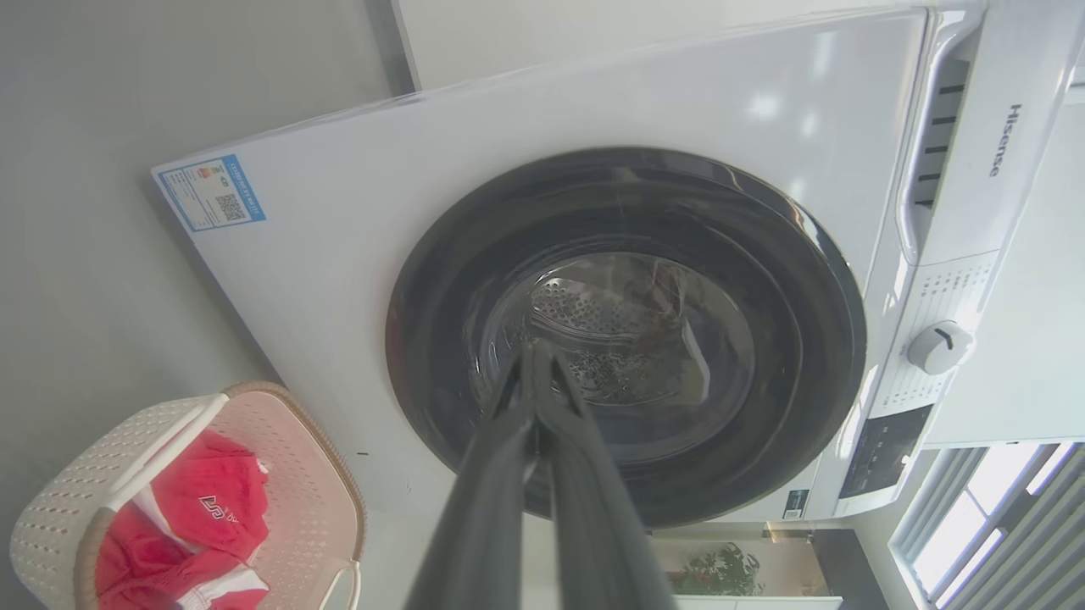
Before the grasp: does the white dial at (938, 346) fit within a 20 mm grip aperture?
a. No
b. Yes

a.

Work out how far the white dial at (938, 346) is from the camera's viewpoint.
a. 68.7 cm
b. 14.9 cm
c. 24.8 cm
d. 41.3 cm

d.

